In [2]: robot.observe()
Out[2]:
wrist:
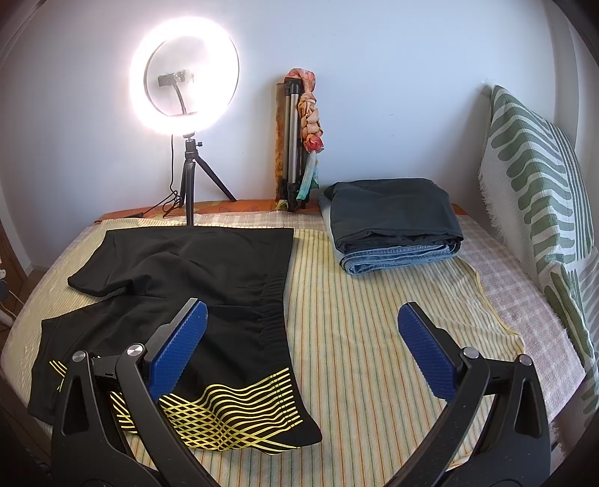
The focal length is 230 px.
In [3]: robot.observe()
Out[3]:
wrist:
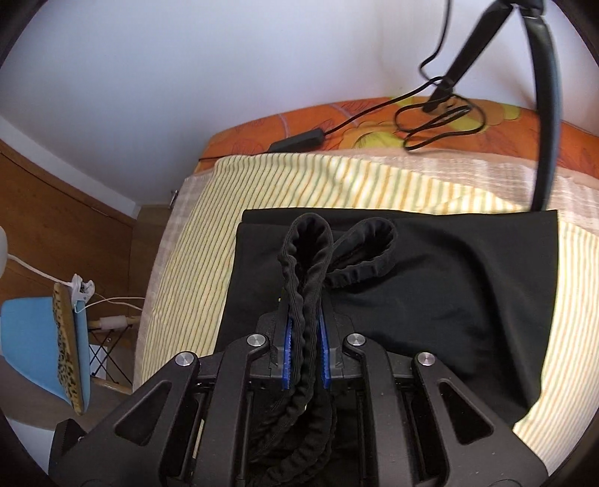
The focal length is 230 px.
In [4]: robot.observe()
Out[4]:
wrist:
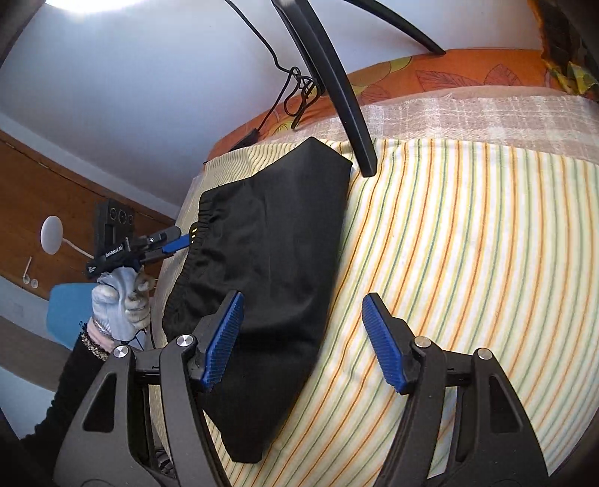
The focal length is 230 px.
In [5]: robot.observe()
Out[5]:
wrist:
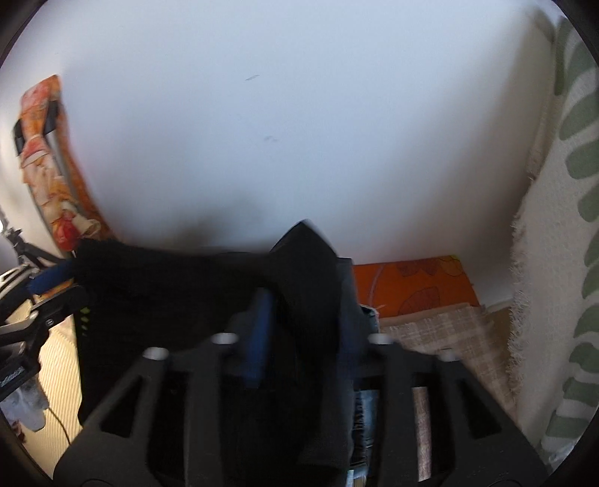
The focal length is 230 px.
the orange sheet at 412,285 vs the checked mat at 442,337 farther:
orange sheet
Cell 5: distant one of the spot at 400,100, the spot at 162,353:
spot at 400,100
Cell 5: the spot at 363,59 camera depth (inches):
4.9
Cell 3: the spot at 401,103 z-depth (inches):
7.9
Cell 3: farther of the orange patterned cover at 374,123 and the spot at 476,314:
orange patterned cover at 374,123
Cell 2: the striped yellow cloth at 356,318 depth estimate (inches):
11.2
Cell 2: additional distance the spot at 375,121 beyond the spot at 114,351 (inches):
11.1
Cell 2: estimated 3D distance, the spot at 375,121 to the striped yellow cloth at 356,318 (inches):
17.7
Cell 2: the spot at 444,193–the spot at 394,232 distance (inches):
6.5
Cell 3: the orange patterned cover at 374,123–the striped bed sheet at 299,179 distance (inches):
3.8
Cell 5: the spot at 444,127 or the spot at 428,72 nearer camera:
spot at 428,72
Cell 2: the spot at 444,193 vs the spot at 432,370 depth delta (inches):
12.2
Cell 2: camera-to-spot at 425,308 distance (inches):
11.3
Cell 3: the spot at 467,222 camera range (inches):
4.8
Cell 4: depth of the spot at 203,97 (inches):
13.8
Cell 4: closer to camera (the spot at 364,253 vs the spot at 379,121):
spot at 364,253
